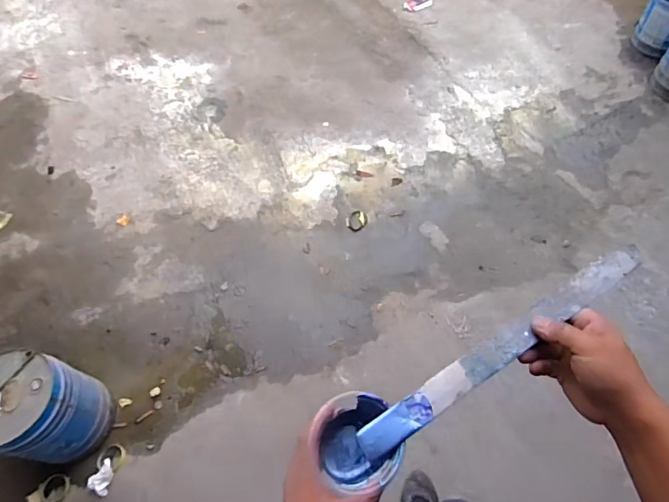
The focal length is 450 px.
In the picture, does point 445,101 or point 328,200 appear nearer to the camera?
point 328,200

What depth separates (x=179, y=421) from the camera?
1541 millimetres

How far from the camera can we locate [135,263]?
6.137 feet

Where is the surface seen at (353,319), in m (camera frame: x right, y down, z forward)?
(0.073, 0.259, 1.704)

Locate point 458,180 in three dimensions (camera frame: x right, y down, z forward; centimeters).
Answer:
(56.4, -31.7, 202.0)

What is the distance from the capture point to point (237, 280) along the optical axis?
71.85 inches

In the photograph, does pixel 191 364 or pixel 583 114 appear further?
pixel 583 114

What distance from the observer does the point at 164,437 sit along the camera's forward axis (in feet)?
4.975

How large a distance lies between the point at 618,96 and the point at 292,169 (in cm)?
171.3

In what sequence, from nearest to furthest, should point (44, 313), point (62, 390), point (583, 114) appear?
1. point (62, 390)
2. point (44, 313)
3. point (583, 114)

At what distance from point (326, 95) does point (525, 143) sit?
100.9 cm

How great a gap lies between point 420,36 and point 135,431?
240.3 centimetres

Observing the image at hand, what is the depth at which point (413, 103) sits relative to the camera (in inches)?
88.99

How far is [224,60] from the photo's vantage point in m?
2.541

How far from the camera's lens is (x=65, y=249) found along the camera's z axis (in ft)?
6.358

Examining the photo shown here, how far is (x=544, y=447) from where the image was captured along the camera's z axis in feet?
4.205

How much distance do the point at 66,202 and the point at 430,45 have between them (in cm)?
203.4

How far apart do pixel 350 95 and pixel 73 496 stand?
199.0 centimetres

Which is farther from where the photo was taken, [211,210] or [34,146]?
[34,146]

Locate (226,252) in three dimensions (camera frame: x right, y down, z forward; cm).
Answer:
(-44.6, 0.4, 188.5)

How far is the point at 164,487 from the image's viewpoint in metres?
1.415

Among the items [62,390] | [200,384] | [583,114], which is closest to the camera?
[62,390]

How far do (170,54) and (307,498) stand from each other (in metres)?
2.701
